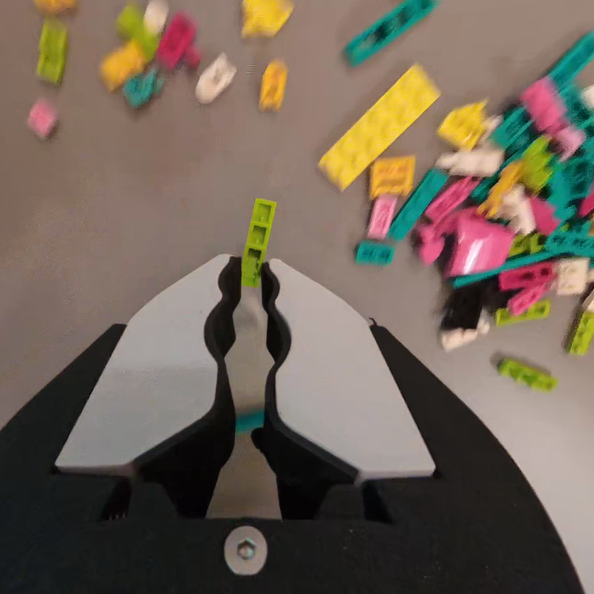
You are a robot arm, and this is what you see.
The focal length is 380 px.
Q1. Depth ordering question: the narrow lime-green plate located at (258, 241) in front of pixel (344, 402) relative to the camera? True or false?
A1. false

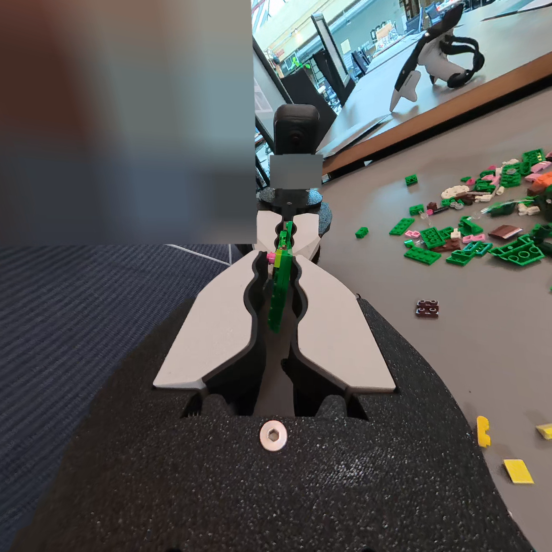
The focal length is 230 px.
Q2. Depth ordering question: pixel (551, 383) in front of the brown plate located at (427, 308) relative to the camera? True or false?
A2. true

